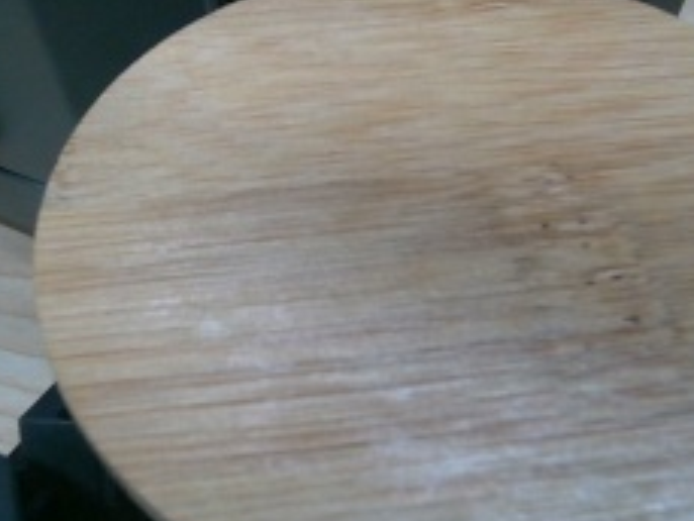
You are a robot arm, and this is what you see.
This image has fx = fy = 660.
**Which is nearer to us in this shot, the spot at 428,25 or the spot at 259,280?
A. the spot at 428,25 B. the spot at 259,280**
B. the spot at 259,280

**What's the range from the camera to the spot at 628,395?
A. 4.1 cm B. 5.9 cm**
B. 5.9 cm

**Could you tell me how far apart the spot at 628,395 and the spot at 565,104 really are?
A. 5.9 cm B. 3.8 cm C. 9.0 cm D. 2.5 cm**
B. 3.8 cm

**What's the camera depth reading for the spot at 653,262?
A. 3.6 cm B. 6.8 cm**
B. 6.8 cm

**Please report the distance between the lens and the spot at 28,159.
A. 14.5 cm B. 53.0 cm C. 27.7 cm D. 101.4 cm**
A. 14.5 cm

